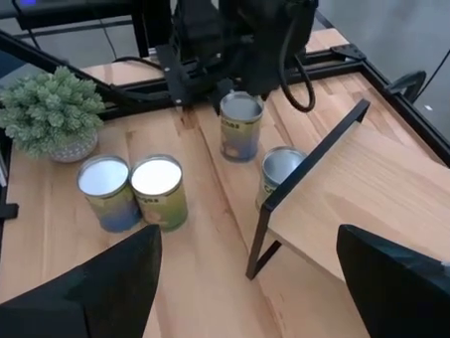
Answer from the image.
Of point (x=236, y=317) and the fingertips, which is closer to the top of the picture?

the fingertips

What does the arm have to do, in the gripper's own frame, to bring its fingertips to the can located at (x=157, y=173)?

left by 9.7 cm, down by 8.2 cm, forward by 29.6 cm

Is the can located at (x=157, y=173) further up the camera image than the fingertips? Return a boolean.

true

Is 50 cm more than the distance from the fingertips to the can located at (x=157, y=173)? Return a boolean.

true

